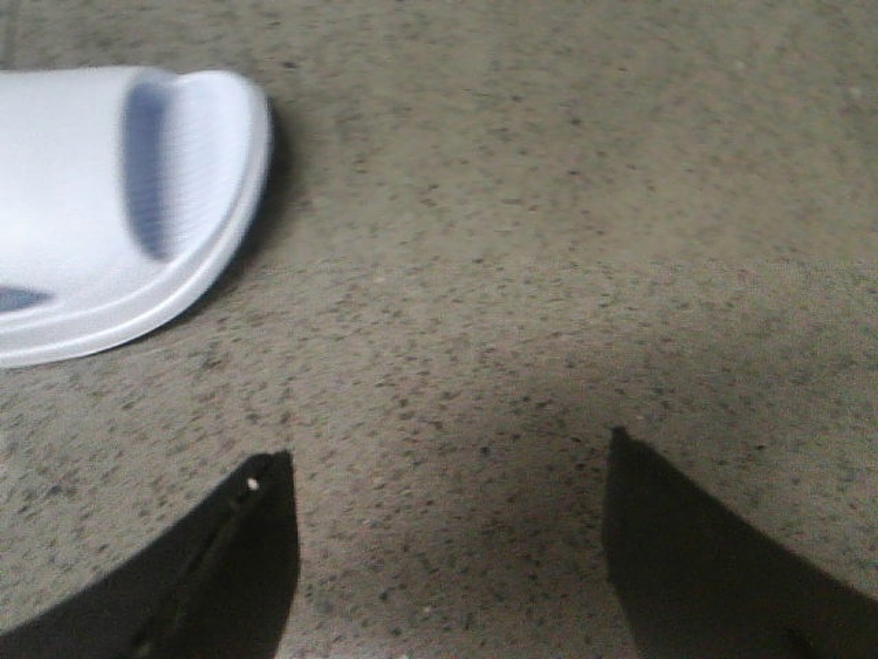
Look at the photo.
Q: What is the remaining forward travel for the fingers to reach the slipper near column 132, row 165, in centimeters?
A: 14.6 cm.
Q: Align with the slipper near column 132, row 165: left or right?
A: Left.
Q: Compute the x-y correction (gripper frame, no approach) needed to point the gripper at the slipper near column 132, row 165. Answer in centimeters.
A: Left: 11.1 cm / up: 3.5 cm.
